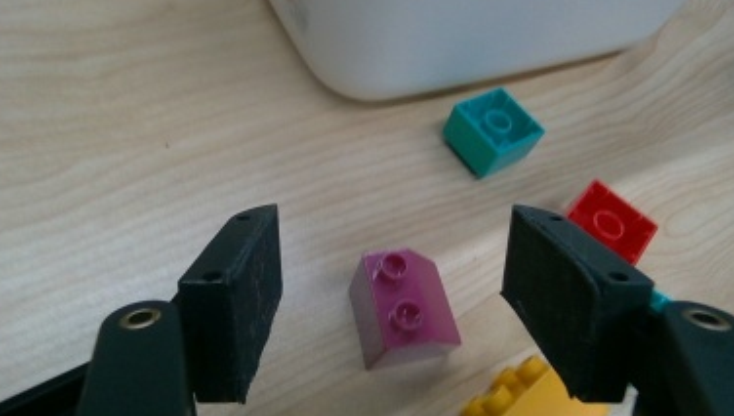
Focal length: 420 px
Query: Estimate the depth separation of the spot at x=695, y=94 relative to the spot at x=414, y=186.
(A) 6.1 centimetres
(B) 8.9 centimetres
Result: (B) 8.9 centimetres
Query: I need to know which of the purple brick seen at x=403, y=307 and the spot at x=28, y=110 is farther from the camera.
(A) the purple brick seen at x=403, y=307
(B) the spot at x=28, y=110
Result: (B) the spot at x=28, y=110
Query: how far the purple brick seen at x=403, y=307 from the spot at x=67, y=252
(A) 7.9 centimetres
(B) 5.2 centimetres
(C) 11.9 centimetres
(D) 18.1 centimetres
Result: (C) 11.9 centimetres
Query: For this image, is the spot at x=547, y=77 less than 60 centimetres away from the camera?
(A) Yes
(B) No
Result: (A) Yes
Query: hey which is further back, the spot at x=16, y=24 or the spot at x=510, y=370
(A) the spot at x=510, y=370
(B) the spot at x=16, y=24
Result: (B) the spot at x=16, y=24
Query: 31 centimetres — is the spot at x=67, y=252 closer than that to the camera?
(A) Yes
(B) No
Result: (A) Yes
